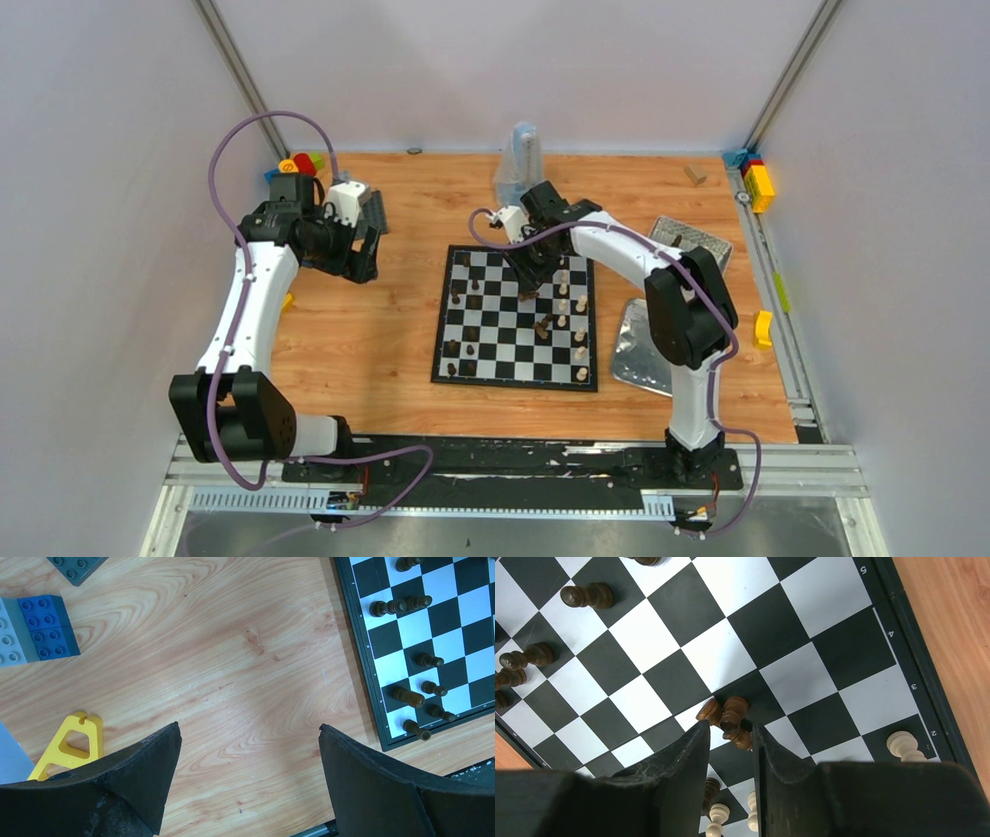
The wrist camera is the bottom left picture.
Prompt: Relative to the hand, does the blue brick near (46,627) fall on the left or right?
Response: Easy: left.

Prompt: What direction, left or right, puts the gripper in line with the board near (461,615)?
Response: Right, that's it.

Prompt: How much more must the gripper move forward for its fingers to be level with the board near (461,615)? In centimeters, please.
Response: The board near (461,615) is 17.4 cm ahead.

